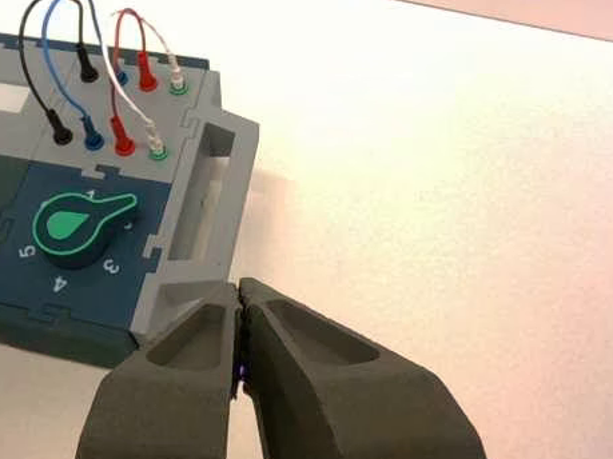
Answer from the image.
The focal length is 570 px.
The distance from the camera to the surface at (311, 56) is 20.9 inches.
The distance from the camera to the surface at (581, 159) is 19.9 inches.
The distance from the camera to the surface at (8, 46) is 15.8 inches.
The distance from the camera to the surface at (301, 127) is 19.5 inches.
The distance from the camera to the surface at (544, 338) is 17.0 inches.
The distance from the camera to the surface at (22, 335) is 13.2 inches.
